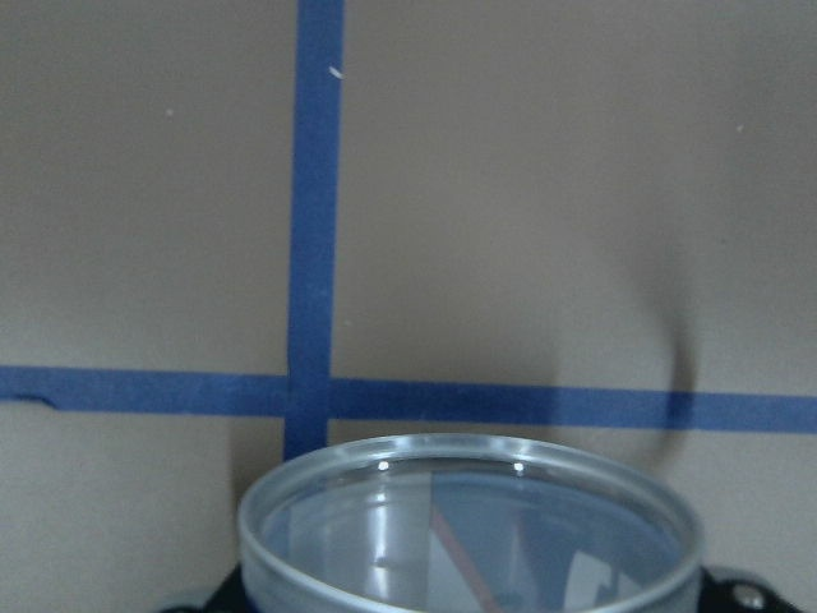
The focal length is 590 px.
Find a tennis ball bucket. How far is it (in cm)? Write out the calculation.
Position in the image: (418, 522)
Edge pixels: (239, 523), (698, 523)
Size in the image = 698 − 239 = 459 px
Real size ≈ 11.2 cm
Depth = focal length × real size / size in the image = 590 × 11.2 / 459 = 14.4 cm
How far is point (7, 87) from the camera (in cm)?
12.2
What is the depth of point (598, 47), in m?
0.13
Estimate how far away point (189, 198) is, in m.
0.13
